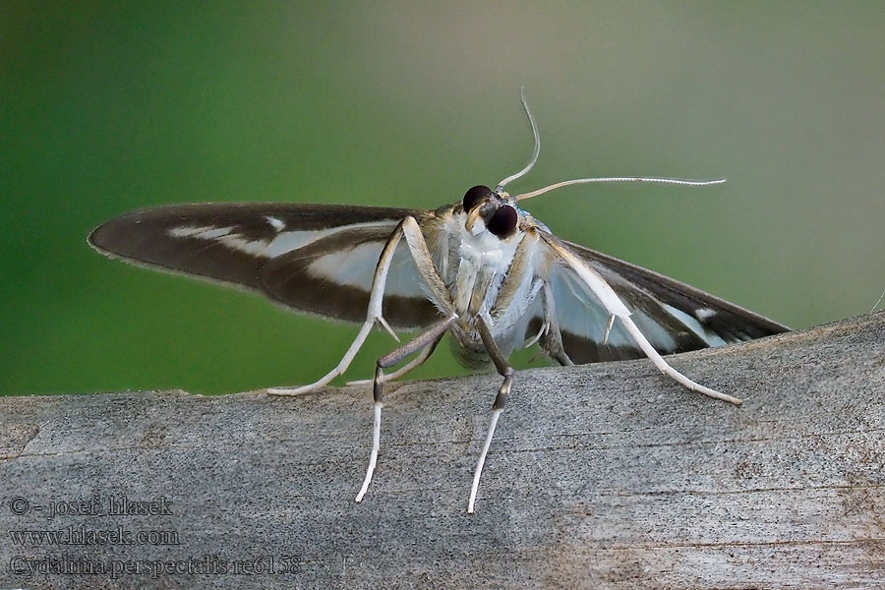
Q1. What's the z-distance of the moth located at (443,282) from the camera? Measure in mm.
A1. 59 mm.

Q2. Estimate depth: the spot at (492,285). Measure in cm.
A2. 6 cm.

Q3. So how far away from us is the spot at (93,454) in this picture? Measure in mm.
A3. 52 mm.

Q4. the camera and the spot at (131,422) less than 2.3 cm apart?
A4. No.

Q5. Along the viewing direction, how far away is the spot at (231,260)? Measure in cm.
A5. 6 cm.

